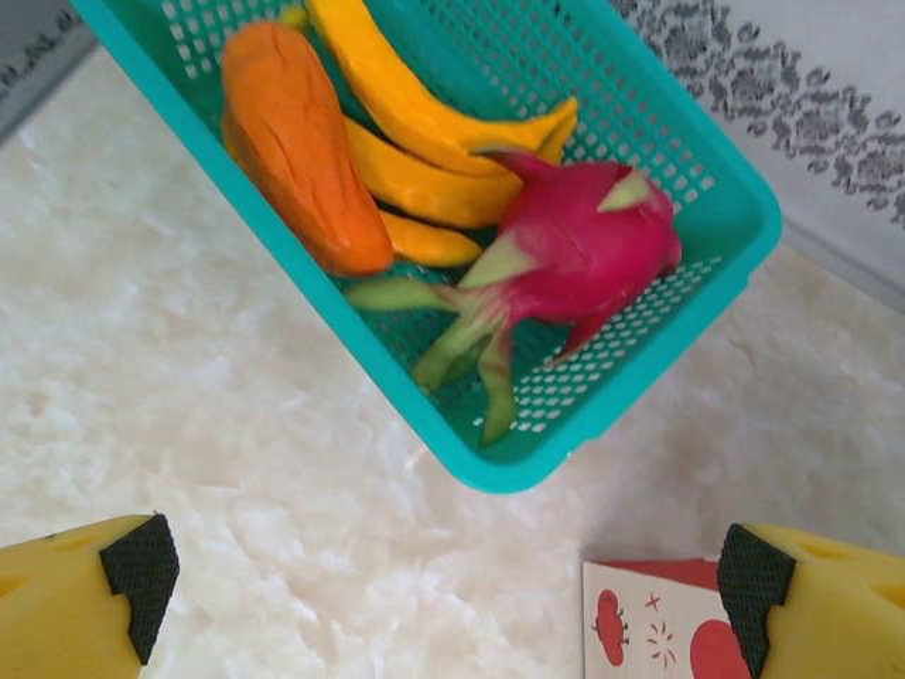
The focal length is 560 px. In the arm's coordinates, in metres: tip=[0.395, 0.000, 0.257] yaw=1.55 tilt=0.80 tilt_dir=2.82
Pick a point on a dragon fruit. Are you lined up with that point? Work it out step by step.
Dragon fruit: pixel (580, 255)
Going straight down, the gripper lands at: (323, 527)
Offset right in the picture ≈ 0.117 m
Offset up in the picture ≈ 0.140 m
Picture right, in the arm's axes = (cos(yaw), sin(yaw)) = (cos(1.55), sin(1.55)) = (0.021, 1.000)
Picture up, in the arm's axes = (-sin(yaw), cos(yaw)) = (-1.000, 0.021)
Move = offset right × picture right + offset up × picture up = 0.117 × (0.021, 1.000) + 0.140 × (-1.000, 0.021) = (-0.138, 0.120) m
Goal = tip + move = (0.395, 0.000) + (-0.138, 0.120) = (0.257, 0.120) m
Length of the move = √((-0.138)² + 0.120²) = 0.183 m
Lined up (within 0.02 m)? 0.183 ≥ 0.02, so no
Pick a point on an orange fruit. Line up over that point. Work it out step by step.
Orange fruit: pixel (297, 142)
Going straight down, the gripper lands at: (323, 527)
Offset right in the picture ≈ -0.034 m
Offset up in the picture ≈ 0.191 m
Picture right, in the arm's axes = (cos(yaw), sin(yaw)) = (cos(1.55), sin(1.55)) = (0.021, 1.000)
Picture up, in the arm's axes = (-sin(yaw), cos(yaw)) = (-1.000, 0.021)
Move = offset right × picture right + offset up × picture up = -0.034 × (0.021, 1.000) + 0.191 × (-1.000, 0.021) = (-0.192, -0.030) m
Goal = tip + move = (0.395, 0.000) + (-0.192, -0.030) = (0.203, -0.030) m
Length of the move = √((-0.192)² + (-0.030)²) = 0.194 m
Lined up before the move (within 0.02 m)? 0.194 ≥ 0.02, so no
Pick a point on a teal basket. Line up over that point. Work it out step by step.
Teal basket: pixel (707, 241)
Going straight down, the gripper lands at: (323, 527)
Offset right in the picture ≈ 0.222 m
Offset up in the picture ≈ 0.175 m
Picture right, in the arm's axes = (cos(yaw), sin(yaw)) = (cos(1.55), sin(1.55)) = (0.021, 1.000)
Picture up, in the arm's axes = (-sin(yaw), cos(yaw)) = (-1.000, 0.021)
Move = offset right × picture right + offset up × picture up = 0.222 × (0.021, 1.000) + 0.175 × (-1.000, 0.021) = (-0.170, 0.226) m
Goal = tip + move = (0.395, 0.000) + (-0.170, 0.226) = (0.225, 0.226) m
Length of the move = √((-0.170)² + 0.226²) = 0.283 m
Lined up before the move (within 0.02 m)? 0.283 ≥ 0.02, so no
